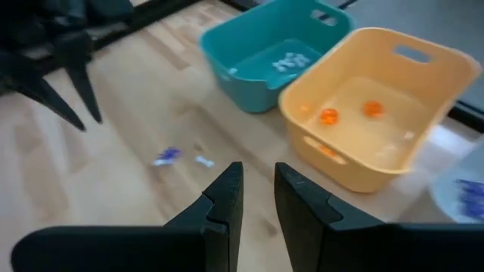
> Would rotating the camera to the right push the orange bin seen at (x=390, y=78) further from the centre of view?
no
> Mirror this picture across its vertical midline: is the orange bin seen at (x=390, y=78) now left or right of centre?
left
